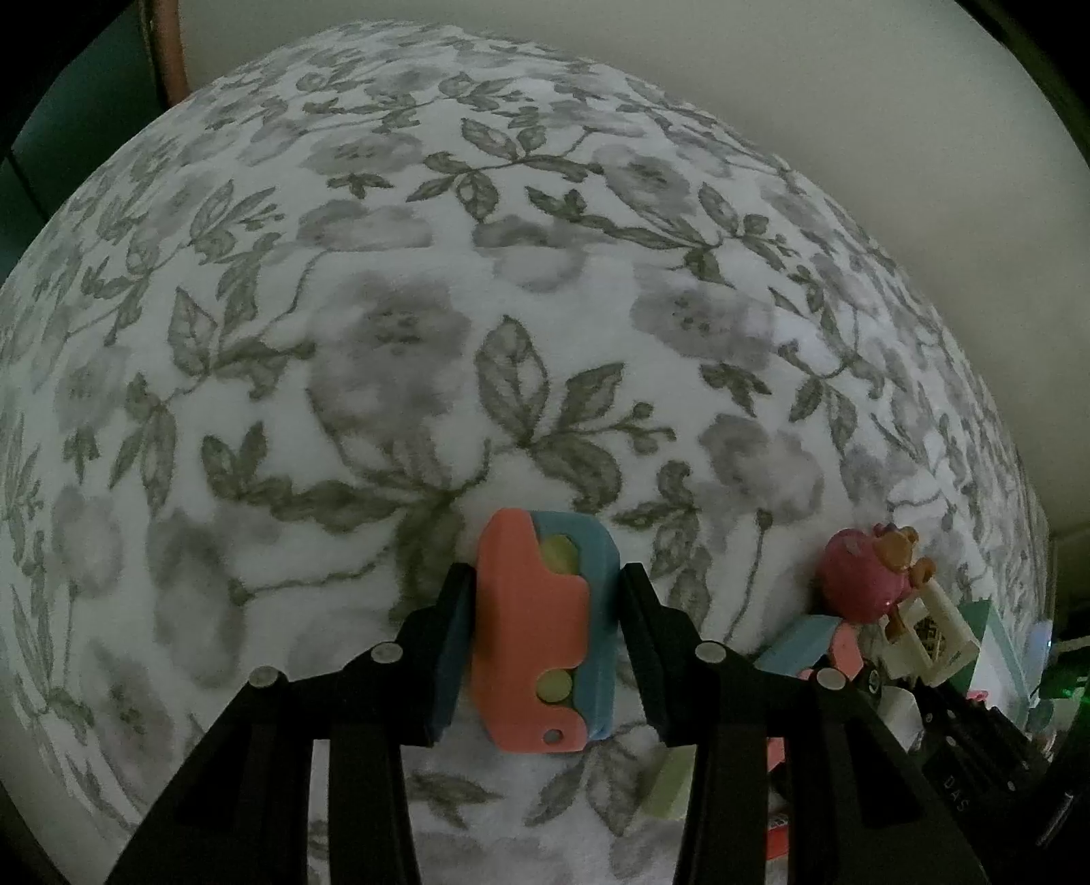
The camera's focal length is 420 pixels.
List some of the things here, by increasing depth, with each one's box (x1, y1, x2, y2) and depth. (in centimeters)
- red plastic object: [470, 509, 589, 753], 10.1 cm
- yellow-green block: [642, 745, 696, 820], 10.5 cm
- red plastic object: [818, 526, 911, 624], 12.0 cm

